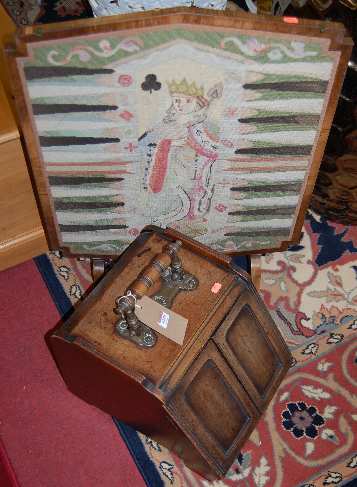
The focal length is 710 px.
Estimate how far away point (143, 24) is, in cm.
117.8
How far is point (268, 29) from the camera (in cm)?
119.9
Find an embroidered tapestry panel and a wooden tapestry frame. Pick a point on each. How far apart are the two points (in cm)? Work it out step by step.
Embroidered tapestry panel: pixel (178, 133), depth ≈ 131.1 cm
Wooden tapestry frame: pixel (236, 51), depth ≈ 121.9 cm
Difference in the image plane ≈ 16.1 cm
Depth difference = 131.1 - 121.9 = 9.2 cm
Straight-line distance = √(difference in the image plane² + depth difference²) = √(16.1² + 9.2²) = 18.5 cm
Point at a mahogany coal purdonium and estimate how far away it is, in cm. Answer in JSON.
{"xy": [168, 371], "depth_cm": 125.8}
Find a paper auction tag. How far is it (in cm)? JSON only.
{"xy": [161, 319], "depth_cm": 129.4}
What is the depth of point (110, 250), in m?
1.49
